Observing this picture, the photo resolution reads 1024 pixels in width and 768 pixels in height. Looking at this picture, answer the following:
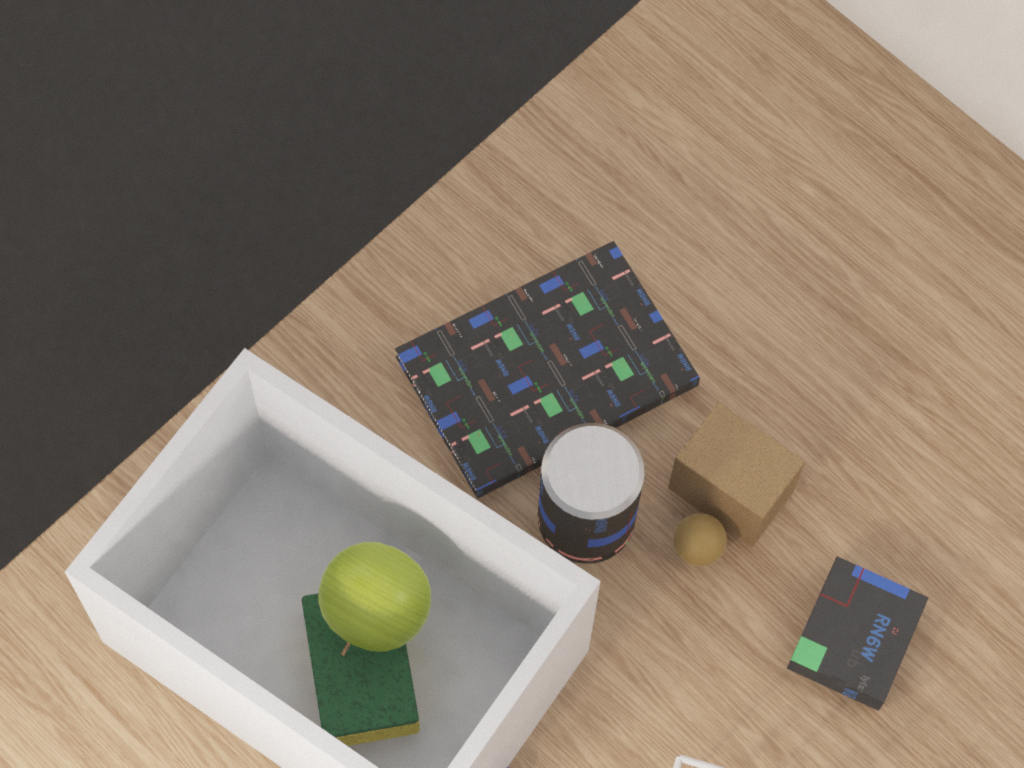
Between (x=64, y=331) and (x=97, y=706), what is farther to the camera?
(x=64, y=331)

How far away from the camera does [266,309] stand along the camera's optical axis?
247.0 centimetres

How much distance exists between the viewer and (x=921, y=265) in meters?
1.80

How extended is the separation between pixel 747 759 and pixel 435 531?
28.4cm

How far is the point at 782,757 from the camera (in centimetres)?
164.2

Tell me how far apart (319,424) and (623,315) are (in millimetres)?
301

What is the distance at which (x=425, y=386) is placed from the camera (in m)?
1.73

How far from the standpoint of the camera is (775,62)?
6.131ft

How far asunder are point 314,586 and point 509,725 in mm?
234

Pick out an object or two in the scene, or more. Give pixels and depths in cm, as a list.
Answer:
- ball [700,539]: 166.5 cm
- can [589,492]: 160.2 cm

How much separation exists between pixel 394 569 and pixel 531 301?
294 mm

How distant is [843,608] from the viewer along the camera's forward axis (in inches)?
65.32

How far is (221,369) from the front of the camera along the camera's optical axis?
2441 mm

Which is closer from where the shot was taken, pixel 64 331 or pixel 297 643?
pixel 297 643

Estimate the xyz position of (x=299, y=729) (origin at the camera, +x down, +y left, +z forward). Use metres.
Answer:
(0.226, 0.139, 1.472)

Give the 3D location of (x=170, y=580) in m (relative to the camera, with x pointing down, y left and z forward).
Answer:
(0.147, 0.256, 1.684)

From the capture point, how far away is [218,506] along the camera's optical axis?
168.8cm

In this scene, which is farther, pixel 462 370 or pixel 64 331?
pixel 64 331
